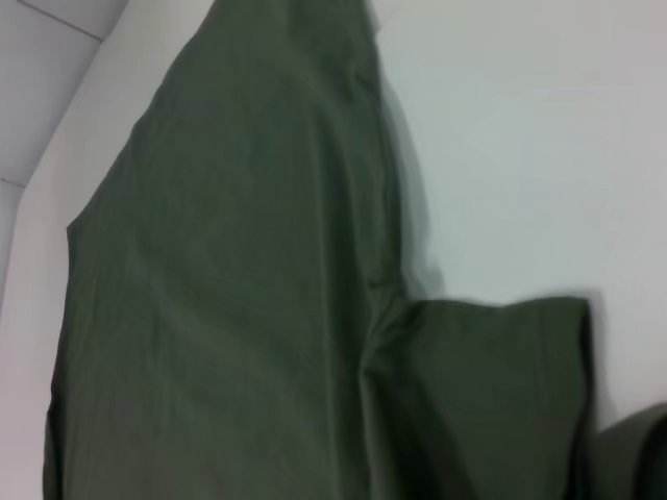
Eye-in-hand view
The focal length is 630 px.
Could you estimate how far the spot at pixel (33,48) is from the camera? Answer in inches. 38.2 inches
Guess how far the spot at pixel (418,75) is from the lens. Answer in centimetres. 32.6 centimetres
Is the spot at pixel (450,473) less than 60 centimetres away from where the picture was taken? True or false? true
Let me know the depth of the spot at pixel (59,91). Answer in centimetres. 103.8 centimetres
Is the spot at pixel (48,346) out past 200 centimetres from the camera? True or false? false
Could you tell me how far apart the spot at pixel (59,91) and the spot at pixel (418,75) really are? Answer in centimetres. 88.4 centimetres
